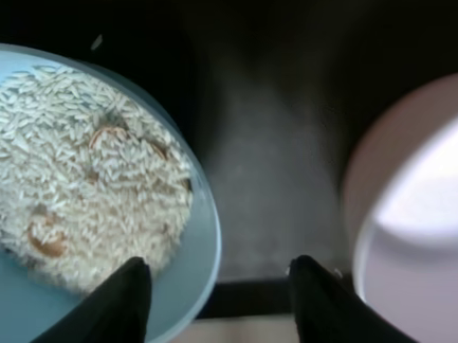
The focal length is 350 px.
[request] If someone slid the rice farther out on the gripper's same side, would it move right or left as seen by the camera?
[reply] Left.
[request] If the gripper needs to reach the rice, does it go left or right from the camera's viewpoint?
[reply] Left.
